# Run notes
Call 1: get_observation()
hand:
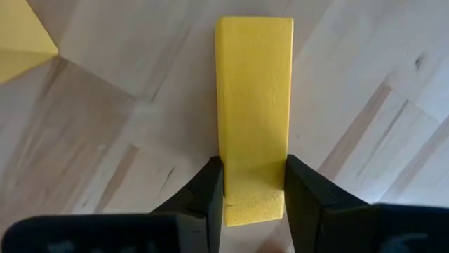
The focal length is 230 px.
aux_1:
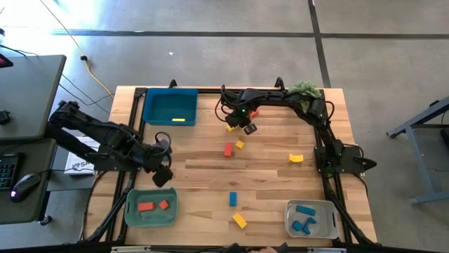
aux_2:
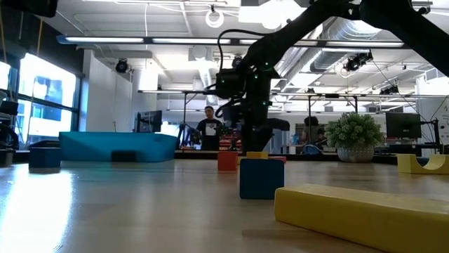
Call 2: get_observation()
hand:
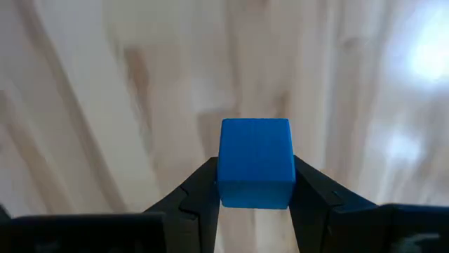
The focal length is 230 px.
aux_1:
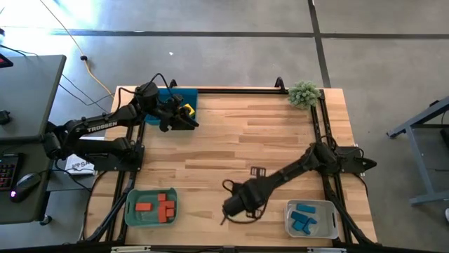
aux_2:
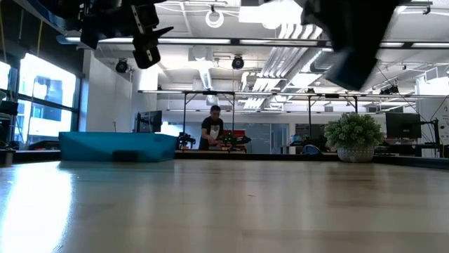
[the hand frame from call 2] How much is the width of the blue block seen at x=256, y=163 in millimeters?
29mm

